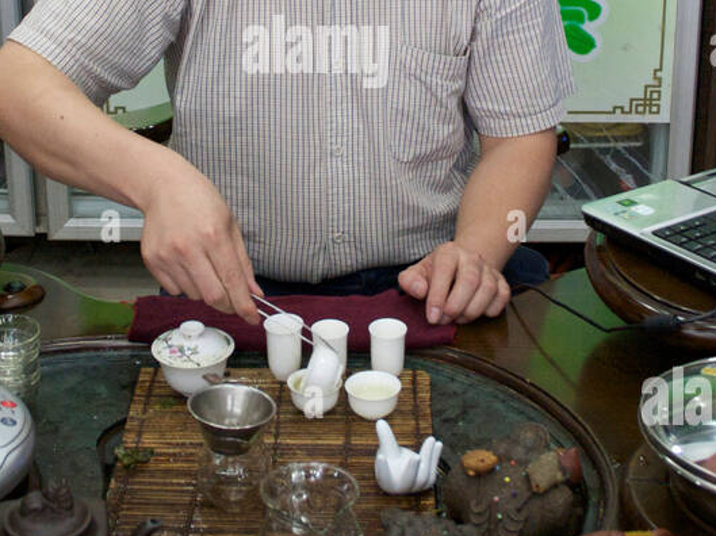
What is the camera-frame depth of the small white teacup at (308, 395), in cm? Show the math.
Opposite edges: (287, 381), (335, 405)
Actual span across the line of sight ≈ 5.6 cm
Span in pixels = √((335 - 287)² + (405 - 381)²) = 54 px
Focal length ≈ 1400 px
Depth = focal length × actual span / span in pixels = 1400 × 5.6 / 54 = 145.2 cm
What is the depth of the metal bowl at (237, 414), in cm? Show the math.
Opposite edges: (187, 409), (276, 409)
Actual span across the line of sight ≈ 9.0 cm
Span in pixels = 276 - 187 = 89 px
Depth = focal length × actual span / span in pixels = 1400 × 9.0 / 89 = 141.6 cm
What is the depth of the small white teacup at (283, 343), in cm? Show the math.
Opposite edges: (277, 312), (286, 381)
Actual span across the line of sight ≈ 7.7 cm
Span in pixels = √((286 - 277)² + (381 - 312)²) = 70 px
Depth = focal length × actual span / span in pixels = 1400 × 7.7 / 70 = 154.0 cm
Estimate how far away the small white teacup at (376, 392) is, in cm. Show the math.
Opposite edges: (344, 390), (401, 390)
Actual span across the line of sight ≈ 6.0 cm
Span in pixels = 401 - 344 = 57 px
Depth = focal length × actual span / span in pixels = 1400 × 6.0 / 57 = 147.4 cm
